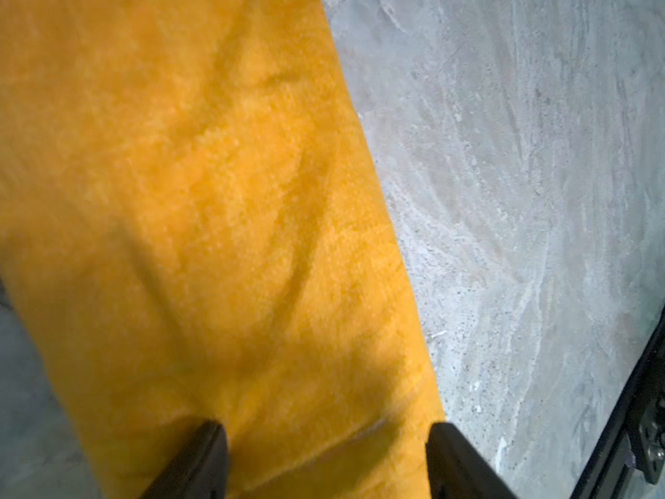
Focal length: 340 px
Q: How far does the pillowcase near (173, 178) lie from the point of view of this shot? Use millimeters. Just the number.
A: 92
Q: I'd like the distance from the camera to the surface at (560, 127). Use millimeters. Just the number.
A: 244
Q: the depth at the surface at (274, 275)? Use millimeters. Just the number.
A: 105
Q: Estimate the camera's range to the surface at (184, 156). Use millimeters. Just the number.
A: 93
